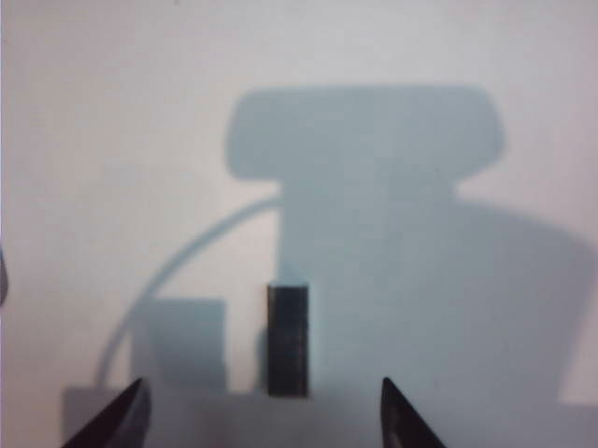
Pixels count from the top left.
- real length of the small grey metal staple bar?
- approximately 3.5 centimeters
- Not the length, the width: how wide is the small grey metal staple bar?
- approximately 1.3 centimeters
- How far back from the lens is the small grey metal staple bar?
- approximately 13.1 centimeters
